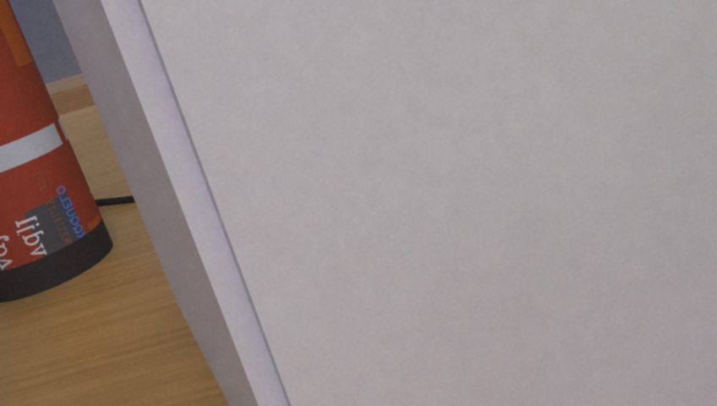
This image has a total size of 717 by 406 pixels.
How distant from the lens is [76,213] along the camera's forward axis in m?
0.340

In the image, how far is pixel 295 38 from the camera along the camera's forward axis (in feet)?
0.319

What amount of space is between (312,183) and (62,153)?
0.269 meters

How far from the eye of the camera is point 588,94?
0.118 m

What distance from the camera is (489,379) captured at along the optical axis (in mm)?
122

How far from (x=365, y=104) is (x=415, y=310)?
1.30 inches

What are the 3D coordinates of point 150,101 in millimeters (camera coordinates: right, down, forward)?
(-27, -13, 95)

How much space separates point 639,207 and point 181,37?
8.2cm

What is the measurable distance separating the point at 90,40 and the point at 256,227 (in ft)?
0.203

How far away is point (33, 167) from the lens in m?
0.323

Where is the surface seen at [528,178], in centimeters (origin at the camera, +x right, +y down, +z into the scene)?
(2.7, -0.4, 11.7)

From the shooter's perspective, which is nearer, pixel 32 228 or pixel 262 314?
pixel 262 314

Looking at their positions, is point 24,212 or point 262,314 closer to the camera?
point 262,314

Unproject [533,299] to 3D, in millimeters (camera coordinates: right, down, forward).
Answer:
(29, 16, 122)

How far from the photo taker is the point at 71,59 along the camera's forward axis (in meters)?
3.852

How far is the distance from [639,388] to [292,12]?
0.307ft

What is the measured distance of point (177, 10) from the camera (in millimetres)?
91

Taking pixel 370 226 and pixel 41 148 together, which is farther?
pixel 41 148

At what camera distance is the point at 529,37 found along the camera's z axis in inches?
4.38

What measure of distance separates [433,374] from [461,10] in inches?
2.20

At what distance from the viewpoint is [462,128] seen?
4.34 inches
